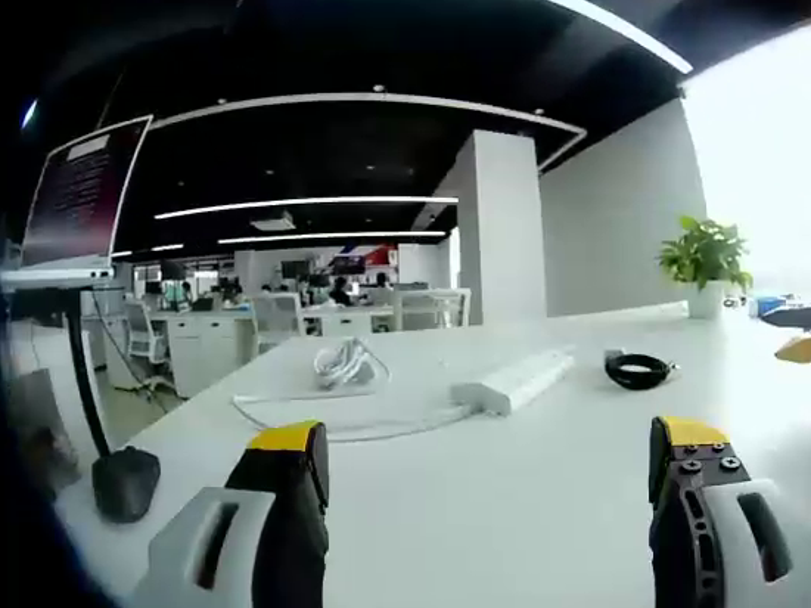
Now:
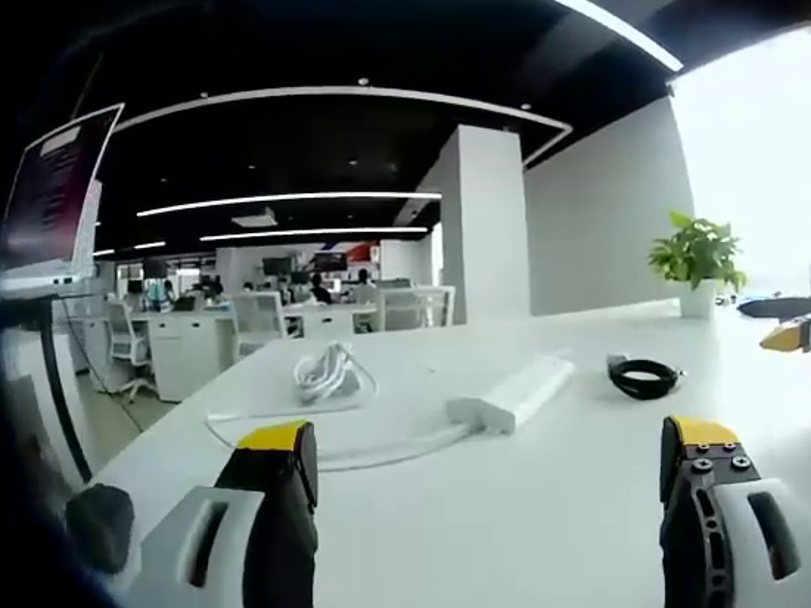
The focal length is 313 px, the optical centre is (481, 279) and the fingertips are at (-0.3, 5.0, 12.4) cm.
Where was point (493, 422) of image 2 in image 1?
[491, 405]
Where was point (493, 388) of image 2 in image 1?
[491, 374]
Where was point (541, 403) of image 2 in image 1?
[541, 390]
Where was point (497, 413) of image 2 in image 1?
[495, 397]
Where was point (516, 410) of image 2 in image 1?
[512, 394]
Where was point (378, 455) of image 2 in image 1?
[387, 429]
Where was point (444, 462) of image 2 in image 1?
[447, 438]
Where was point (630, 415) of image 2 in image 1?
[622, 403]
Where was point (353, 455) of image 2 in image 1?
[364, 429]
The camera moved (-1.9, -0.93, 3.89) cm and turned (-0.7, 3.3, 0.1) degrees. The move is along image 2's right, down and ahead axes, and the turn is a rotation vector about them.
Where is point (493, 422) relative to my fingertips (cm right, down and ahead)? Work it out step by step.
Same point in image 1: (491, 405)
Lens distortion: too large to triangulate
Depth by eye ~ 30.1 cm
Right of the camera ~ 1.2 cm
Down from the camera ~ 14.9 cm
Offset = (right, down, depth) - fingertips = (1.2, 14.9, 30.1) - (-0.3, 5.0, 12.4) = (1.5, 9.9, 17.7) cm
Would the fingertips close on that exact spot? no
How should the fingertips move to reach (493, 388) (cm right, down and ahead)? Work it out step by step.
Same point in image 1: (491, 374)
Lens distortion: too large to triangulate
Depth by eye ~ 34.9 cm
Right of the camera ~ 1.4 cm
Down from the camera ~ 12.7 cm
Offset = (right, down, depth) - fingertips = (1.4, 12.7, 34.9) - (-0.3, 5.0, 12.4) = (1.7, 7.7, 22.5) cm
Would the fingertips close on that exact spot? no
